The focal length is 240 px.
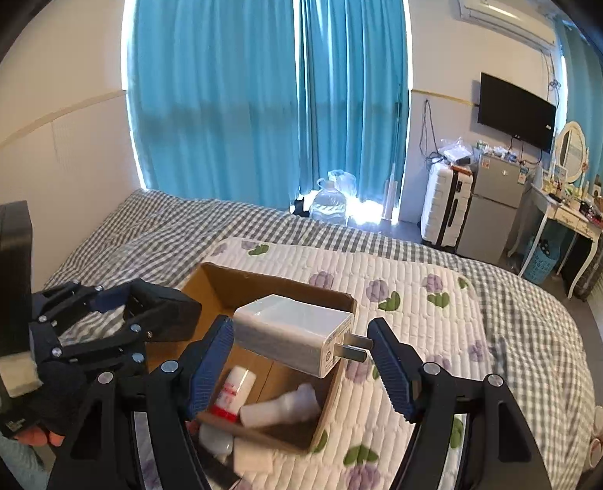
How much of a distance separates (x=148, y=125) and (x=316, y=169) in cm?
162.1

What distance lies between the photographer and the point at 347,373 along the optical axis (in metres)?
0.291

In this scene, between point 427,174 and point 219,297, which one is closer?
point 219,297

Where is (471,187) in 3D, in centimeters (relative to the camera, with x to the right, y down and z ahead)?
(112.2, -39.2, 126.1)

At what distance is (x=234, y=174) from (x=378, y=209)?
53.05 inches

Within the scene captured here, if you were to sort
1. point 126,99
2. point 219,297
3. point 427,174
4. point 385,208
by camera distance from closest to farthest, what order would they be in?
1. point 219,297
2. point 126,99
3. point 427,174
4. point 385,208

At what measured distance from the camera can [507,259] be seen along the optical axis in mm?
1440

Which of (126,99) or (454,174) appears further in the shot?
(454,174)

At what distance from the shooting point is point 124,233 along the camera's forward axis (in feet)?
1.960

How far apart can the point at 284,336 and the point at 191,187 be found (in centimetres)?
125.4

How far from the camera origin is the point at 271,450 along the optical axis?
0.206 metres

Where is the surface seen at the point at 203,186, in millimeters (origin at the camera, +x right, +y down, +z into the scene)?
(-537, -328, 1220)

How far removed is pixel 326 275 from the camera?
1.389 ft

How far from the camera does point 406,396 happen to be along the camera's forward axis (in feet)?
0.199

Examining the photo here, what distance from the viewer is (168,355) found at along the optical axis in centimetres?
24.3

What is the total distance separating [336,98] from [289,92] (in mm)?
418

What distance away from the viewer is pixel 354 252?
46.5 cm

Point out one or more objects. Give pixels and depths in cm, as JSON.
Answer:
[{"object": "box", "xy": [262, 283], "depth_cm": 29.6}, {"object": "white wall charger", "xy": [290, 334], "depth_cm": 10.0}, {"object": "checked sheet", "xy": [153, 236], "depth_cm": 49.1}, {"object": "red-and-white tube", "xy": [233, 392], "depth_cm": 24.8}, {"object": "white bottle", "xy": [279, 411], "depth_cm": 23.4}, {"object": "floral quilt", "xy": [418, 306], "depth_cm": 35.4}]
